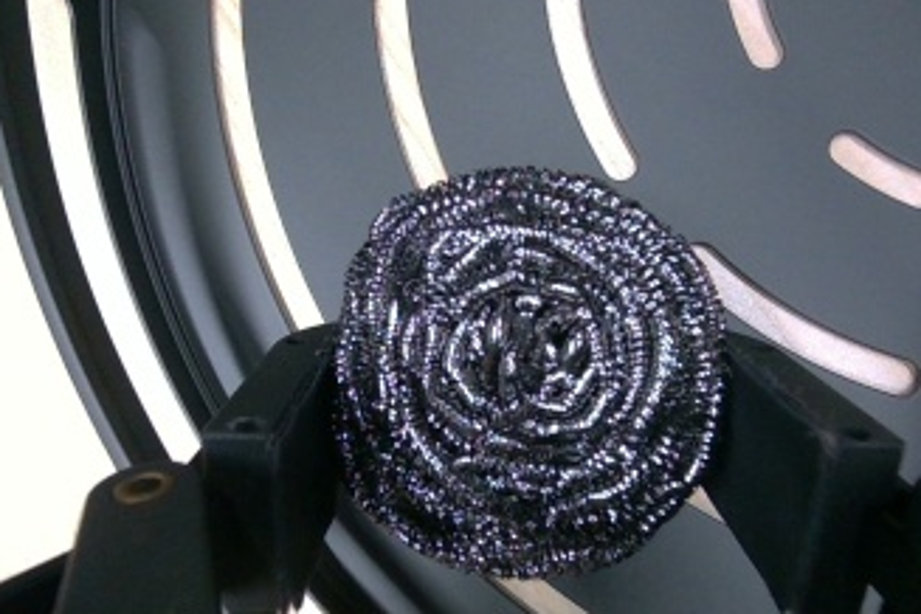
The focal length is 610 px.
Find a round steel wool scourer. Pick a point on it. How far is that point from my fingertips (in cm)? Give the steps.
Where the fingertips would meet: pixel (506, 367), depth ≈ 11.2 cm
Round steel wool scourer: pixel (530, 350), depth ≈ 6.6 cm
Forward = object depth - fingertip depth = 6.6 - 11.2 = -4.6 cm
Right of the fingertips ≈ -0.1 cm
Down from the fingertips ≈ -0.5 cm
Total distance = √(forward² + right² + down²) = √((-4.6)² + (-0.1)² + (-0.5)²) = 4.6 cm
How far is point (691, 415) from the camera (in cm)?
6.9
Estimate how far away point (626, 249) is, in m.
0.07
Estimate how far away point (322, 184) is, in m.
0.14
